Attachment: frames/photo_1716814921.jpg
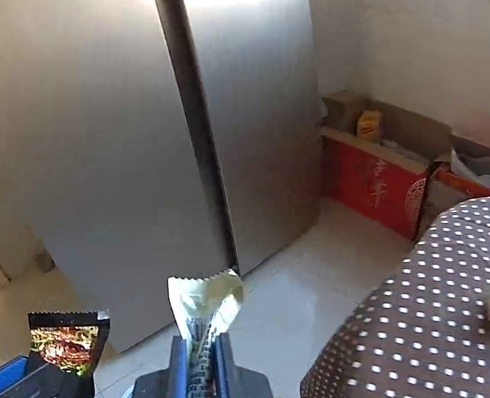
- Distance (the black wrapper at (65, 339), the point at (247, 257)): 96.9 centimetres
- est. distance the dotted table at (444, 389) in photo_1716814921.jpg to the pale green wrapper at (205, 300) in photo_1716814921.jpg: 14.9 centimetres
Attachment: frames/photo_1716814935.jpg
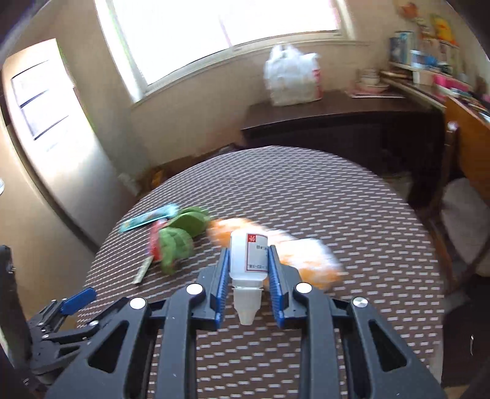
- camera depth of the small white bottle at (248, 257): 10.8 centimetres
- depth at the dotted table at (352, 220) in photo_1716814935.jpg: 20.9 centimetres
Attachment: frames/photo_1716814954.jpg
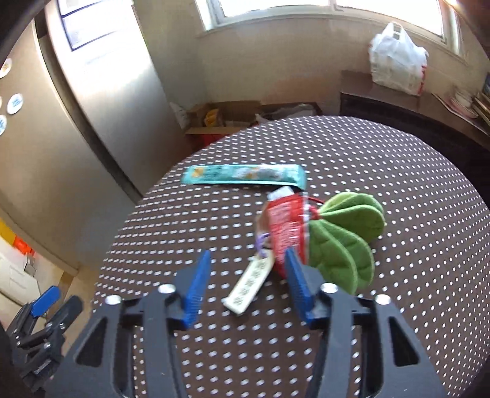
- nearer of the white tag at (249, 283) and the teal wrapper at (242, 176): the white tag
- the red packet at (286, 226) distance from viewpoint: 14.5 centimetres
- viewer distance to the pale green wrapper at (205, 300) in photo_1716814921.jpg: 13.3 centimetres
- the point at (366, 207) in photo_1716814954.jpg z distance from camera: 12.6 centimetres
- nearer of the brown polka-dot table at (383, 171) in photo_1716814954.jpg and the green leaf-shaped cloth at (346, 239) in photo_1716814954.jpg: the green leaf-shaped cloth
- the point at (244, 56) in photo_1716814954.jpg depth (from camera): 85.2 centimetres
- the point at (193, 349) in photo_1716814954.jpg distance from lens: 11.6 centimetres
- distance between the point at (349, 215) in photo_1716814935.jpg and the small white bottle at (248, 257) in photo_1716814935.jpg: 17.0 centimetres
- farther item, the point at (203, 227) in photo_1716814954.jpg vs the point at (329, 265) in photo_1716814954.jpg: the point at (203, 227) in photo_1716814954.jpg
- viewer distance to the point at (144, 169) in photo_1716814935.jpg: 143.9 centimetres
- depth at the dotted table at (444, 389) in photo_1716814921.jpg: 14.9 centimetres
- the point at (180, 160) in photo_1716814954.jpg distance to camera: 108.3 centimetres
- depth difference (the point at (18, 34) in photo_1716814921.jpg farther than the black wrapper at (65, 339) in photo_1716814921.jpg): 29.7 centimetres
